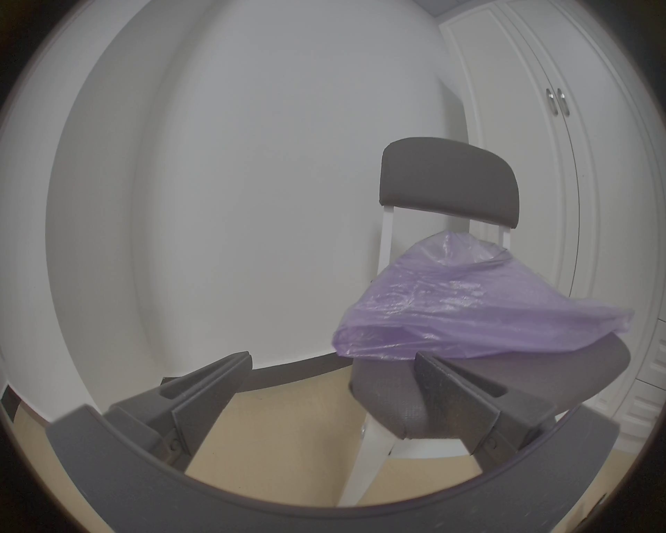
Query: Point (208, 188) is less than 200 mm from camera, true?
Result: No.
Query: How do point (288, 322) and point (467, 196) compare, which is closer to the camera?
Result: Point (467, 196).
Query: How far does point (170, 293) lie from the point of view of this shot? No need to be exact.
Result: 369 mm.
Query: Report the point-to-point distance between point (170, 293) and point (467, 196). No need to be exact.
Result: 785 mm.
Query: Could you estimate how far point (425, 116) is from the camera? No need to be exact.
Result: 676 mm.
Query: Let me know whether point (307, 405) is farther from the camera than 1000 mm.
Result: No.
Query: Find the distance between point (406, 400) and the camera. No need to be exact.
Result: 78 mm.
